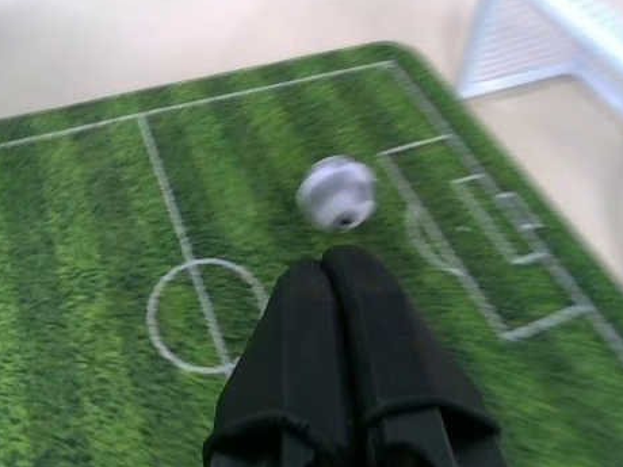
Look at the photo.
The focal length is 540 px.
* **lens-to-spot at pixel column 424, row 187 distance (centimetres):** 17.9
* **lens-to-spot at pixel column 213, row 215 distance (centimetres):** 16.6
* **lens-to-spot at pixel column 509, row 83 distance (centimetres):** 21.7
* **lens-to-spot at pixel column 56, row 344 distance (centimetres):** 13.7
* **lens-to-spot at pixel column 611, row 110 distance (centimetres):** 21.3
* **lens-to-spot at pixel column 298, row 241 distance (centimetres):** 16.1
* **range the spot at pixel column 298, row 241 to the spot at pixel column 56, row 344 (centimetres):** 7.2
* **the spot at pixel column 436, row 203 z distance from camera (centimetres):** 17.5
